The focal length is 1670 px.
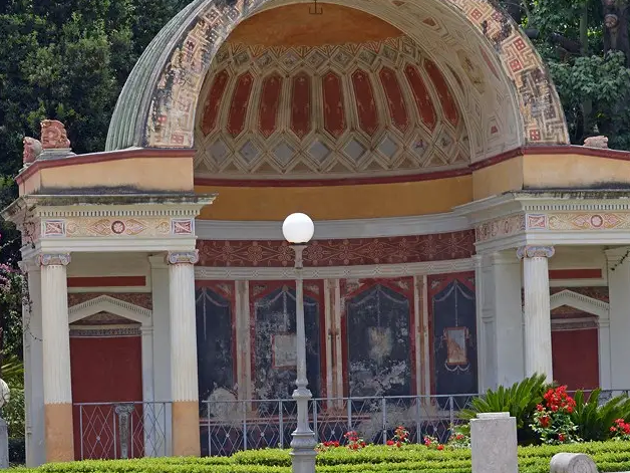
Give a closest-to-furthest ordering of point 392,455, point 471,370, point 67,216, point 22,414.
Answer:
point 392,455 → point 67,216 → point 471,370 → point 22,414

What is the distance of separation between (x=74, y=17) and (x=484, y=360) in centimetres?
1142

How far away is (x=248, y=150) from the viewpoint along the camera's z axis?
31.8m

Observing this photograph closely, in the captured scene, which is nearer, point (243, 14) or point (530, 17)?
point (243, 14)

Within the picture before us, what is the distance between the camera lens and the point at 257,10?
88.7 ft

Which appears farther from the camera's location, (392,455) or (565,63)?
(565,63)

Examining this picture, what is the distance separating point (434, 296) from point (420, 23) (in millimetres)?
5252

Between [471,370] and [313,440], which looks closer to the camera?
[313,440]

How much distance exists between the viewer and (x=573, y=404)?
24016mm

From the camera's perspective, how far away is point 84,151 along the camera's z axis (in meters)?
34.9

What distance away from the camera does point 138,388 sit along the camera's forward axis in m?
28.6

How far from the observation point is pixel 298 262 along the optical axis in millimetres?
19326

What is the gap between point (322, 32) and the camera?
102ft

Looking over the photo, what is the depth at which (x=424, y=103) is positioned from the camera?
31.4 m

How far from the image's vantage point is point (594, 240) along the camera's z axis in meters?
27.9

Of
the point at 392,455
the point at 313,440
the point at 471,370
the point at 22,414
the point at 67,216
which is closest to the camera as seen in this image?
the point at 313,440

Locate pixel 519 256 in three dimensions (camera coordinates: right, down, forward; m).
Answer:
(3.46, 0.34, 28.44)

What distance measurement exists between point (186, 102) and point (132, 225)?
6.97 ft

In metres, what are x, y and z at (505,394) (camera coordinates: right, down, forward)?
(2.72, 2.25, 23.98)

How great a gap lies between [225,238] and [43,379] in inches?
234

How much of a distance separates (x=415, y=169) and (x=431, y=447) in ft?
31.7

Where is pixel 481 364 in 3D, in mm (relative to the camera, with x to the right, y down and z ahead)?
(3031, 2327, 30613)

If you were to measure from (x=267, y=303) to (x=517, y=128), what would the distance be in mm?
6234
